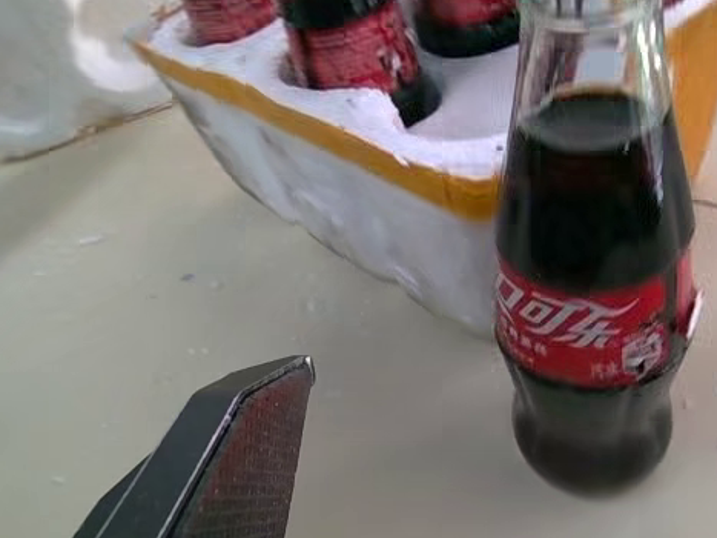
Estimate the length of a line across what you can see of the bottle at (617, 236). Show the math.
Physical size ≈ 4.9 cm
Opposite edges: (496, 236), (693, 236)
Apparent size = 693 − 496 = 197 px
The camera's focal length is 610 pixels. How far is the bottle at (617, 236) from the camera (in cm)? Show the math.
Distance from the camera = focal length × physical size / apparent size = 610 × 4.9 / 197 = 15.2 cm
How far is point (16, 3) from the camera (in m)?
0.402
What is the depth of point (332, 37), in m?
0.228
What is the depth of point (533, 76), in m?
0.126
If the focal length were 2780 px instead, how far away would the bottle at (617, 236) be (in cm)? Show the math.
Distance from the camera = focal length × physical size / apparent size = 2780 × 4.9 / 197 = 69.1 cm
